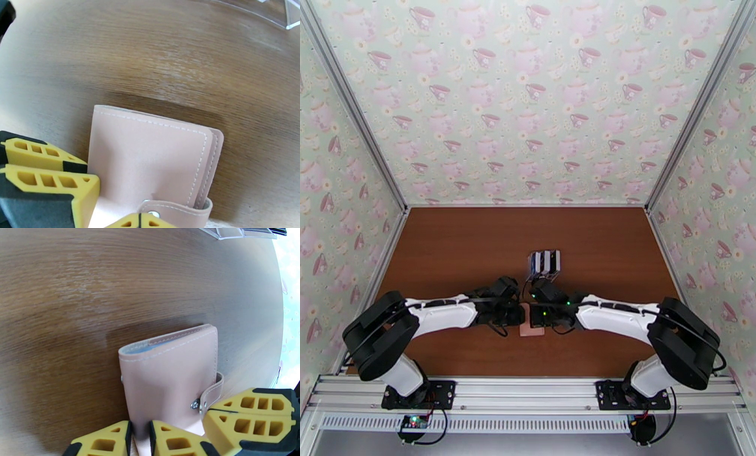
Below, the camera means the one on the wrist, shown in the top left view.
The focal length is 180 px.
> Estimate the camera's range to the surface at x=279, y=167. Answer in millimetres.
Roughly 88 millimetres
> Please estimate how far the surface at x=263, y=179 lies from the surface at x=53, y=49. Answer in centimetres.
Roughly 19.2 centimetres
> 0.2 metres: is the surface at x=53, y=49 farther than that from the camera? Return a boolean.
False
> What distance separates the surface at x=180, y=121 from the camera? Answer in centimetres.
Roughly 9.7 centimetres
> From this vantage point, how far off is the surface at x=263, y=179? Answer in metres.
Roughly 0.092 metres
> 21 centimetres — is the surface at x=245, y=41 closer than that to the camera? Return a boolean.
True
